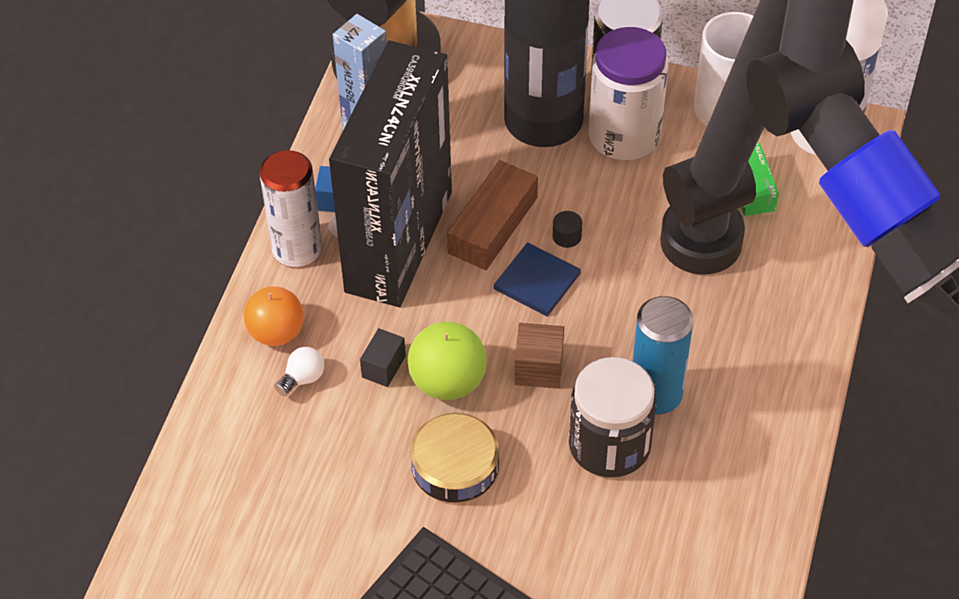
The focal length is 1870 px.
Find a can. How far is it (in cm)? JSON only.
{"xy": [455, 457], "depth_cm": 178.1}
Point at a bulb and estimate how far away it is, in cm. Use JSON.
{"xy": [300, 370], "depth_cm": 184.8}
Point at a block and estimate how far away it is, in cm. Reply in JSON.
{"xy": [383, 357], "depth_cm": 185.1}
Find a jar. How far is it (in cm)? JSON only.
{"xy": [628, 93], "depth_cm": 194.8}
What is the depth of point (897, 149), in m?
1.481
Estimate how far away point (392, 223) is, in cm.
181.5
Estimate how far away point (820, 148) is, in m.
1.501
